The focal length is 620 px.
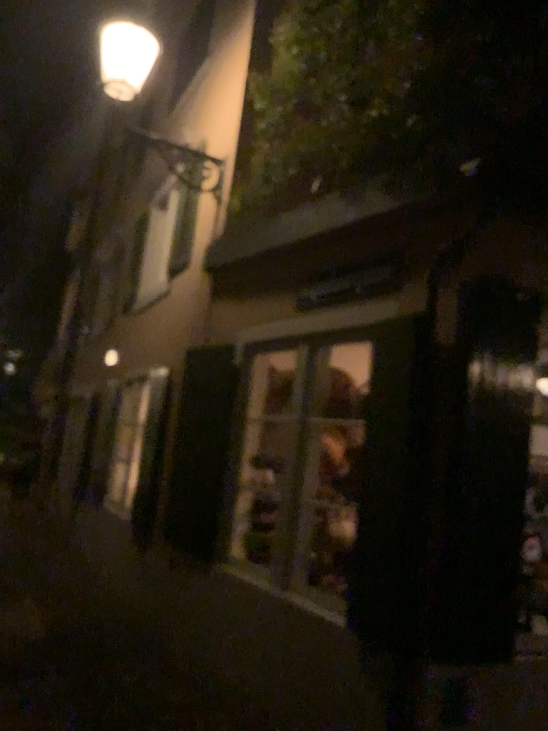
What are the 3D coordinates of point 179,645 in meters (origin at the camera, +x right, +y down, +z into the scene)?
(-0.65, 2.02, 4.35)

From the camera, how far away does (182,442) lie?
4.75 meters

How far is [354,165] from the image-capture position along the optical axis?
2973mm

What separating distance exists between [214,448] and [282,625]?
1.37 meters

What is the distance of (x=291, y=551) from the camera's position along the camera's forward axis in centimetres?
373

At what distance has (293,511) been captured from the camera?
3.74 meters

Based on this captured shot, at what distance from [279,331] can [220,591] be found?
1752 mm

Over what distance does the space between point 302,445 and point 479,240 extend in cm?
155

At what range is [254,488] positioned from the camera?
14.4 ft

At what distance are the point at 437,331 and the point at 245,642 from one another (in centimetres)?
219

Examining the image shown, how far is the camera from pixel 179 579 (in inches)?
178

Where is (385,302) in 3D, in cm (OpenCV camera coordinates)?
(60, -29, 332)

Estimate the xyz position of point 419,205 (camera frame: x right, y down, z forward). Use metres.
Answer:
(0.75, -0.78, 3.18)

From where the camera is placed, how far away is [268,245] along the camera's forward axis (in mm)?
4176

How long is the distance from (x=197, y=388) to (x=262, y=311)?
0.85 m

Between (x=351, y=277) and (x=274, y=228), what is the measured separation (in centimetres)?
80

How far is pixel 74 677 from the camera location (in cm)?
402

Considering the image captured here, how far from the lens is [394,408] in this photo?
9.71 feet
